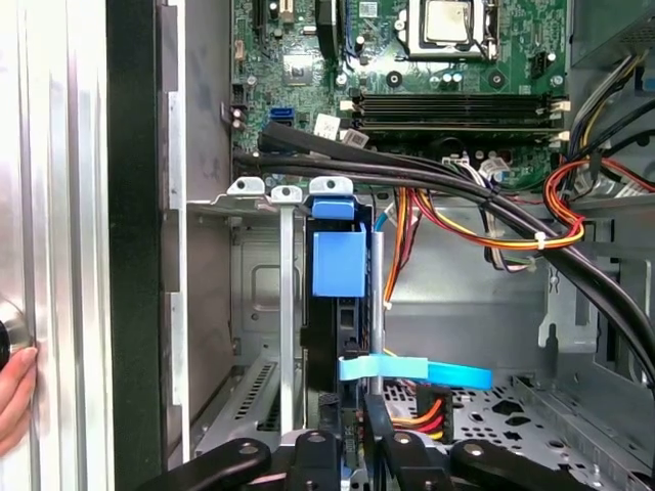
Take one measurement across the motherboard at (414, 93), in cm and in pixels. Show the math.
Physical size ~ 24.3 cm
Endpoints: (232, 93), (565, 93)
Size in pixels = 565 - 232 = 333 px
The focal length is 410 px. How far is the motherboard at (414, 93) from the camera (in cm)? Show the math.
Depth = focal length * physical size / size in pixels = 410 * 24.3 / 333 = 29.9 cm
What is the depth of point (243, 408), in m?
0.226
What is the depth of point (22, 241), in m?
0.327
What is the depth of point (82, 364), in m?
0.331
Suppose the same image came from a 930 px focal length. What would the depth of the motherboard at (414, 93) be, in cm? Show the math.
Depth = focal length * physical size / size in pixels = 930 * 24.3 / 333 = 67.9 cm
